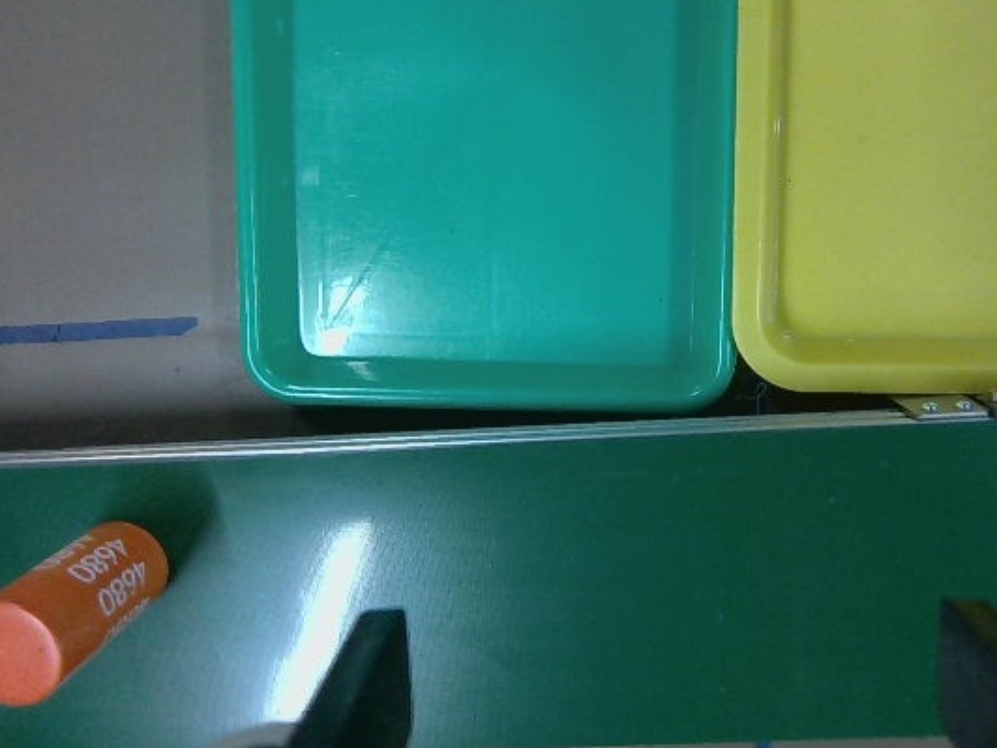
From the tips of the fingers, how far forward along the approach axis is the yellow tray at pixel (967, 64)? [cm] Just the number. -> 29.2
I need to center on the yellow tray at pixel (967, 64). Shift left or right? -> right
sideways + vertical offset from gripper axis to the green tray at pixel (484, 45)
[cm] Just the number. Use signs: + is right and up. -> -7.4, +16.0
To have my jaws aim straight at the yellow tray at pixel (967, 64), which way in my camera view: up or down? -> up
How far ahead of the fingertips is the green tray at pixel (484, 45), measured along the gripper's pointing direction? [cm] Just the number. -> 30.5
